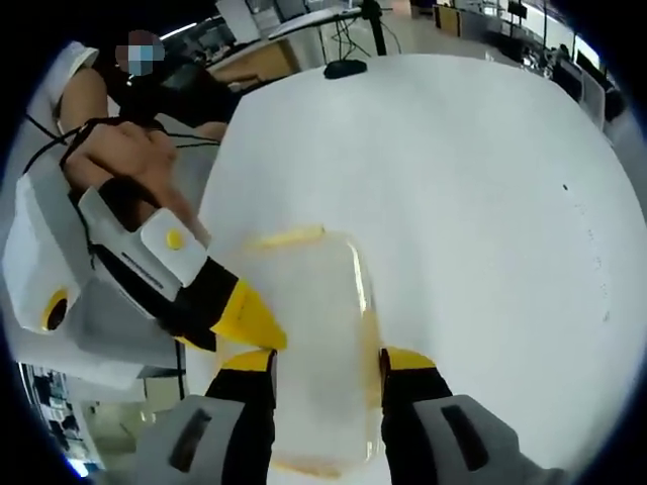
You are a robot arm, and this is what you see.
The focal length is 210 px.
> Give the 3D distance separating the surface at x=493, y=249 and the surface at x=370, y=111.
10.8 inches
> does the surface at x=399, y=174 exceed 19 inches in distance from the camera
No
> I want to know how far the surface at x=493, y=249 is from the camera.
6.9 inches
